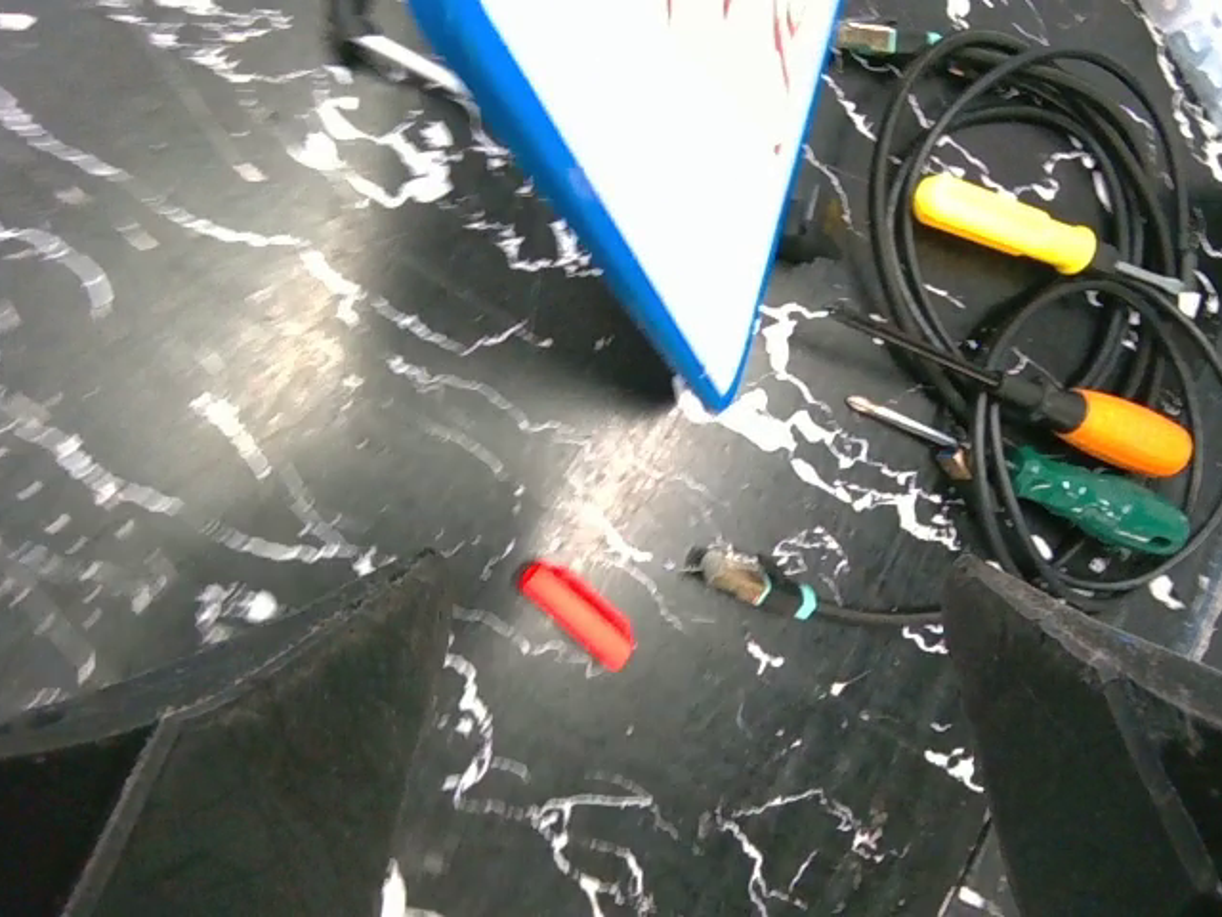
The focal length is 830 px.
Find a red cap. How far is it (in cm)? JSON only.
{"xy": [577, 614], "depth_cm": 25.9}
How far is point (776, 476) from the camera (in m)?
0.299
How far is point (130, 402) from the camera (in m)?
0.218
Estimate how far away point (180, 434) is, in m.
0.223
